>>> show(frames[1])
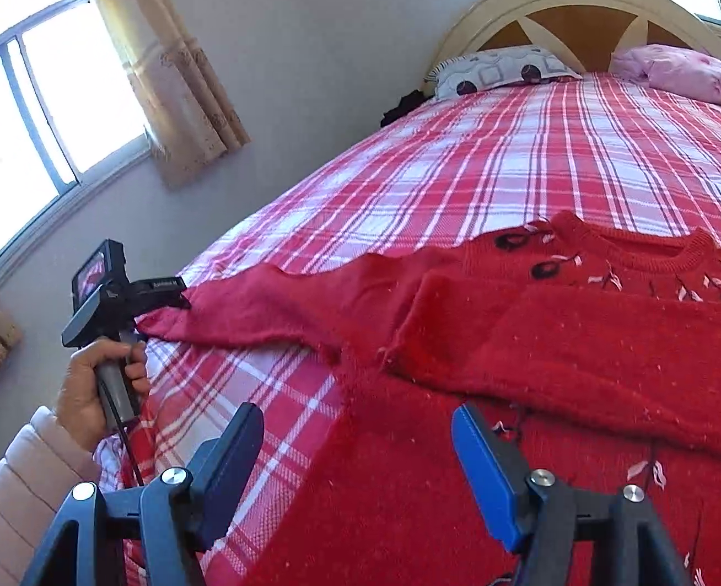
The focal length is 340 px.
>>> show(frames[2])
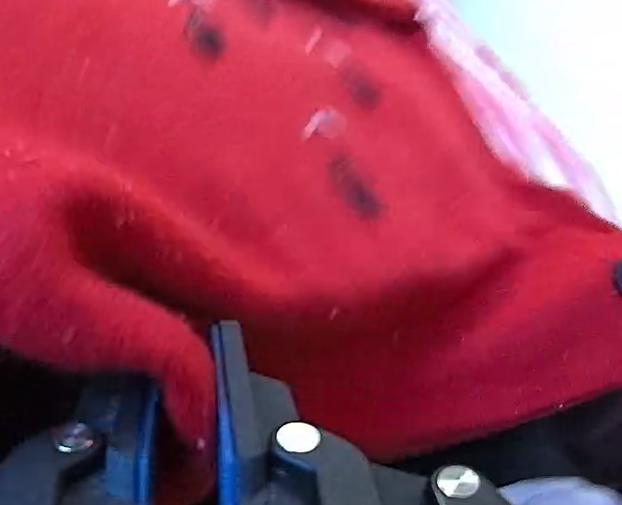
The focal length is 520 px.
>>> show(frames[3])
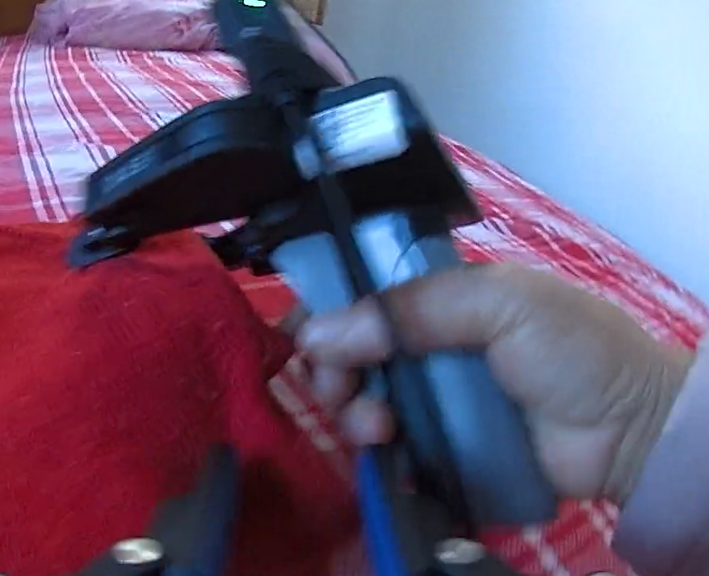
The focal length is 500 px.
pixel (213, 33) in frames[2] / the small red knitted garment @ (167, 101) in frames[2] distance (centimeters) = 6
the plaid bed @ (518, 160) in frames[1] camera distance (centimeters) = 43
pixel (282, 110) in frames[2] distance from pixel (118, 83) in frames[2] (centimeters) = 7
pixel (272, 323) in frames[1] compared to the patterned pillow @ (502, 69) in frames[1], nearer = pixel (272, 323) in frames[1]
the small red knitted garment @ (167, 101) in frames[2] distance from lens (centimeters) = 16
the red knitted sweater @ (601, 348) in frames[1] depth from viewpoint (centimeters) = 17
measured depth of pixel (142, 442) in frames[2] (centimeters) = 8
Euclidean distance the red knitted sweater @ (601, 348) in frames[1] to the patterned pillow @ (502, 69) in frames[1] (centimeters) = 129
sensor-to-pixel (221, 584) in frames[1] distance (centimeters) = 14
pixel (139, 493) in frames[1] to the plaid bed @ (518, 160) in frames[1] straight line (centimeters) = 53
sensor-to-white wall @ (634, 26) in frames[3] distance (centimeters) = 113
